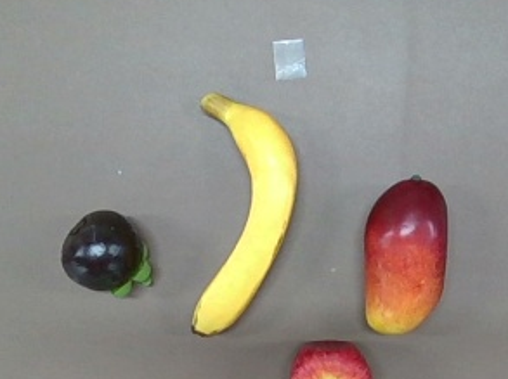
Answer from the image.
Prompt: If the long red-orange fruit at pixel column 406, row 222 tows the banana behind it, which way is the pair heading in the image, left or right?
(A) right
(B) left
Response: A

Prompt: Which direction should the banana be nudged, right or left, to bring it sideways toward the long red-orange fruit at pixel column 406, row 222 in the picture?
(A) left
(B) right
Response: B

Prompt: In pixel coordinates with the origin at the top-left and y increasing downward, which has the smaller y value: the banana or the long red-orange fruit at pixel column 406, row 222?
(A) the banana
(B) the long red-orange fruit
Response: A

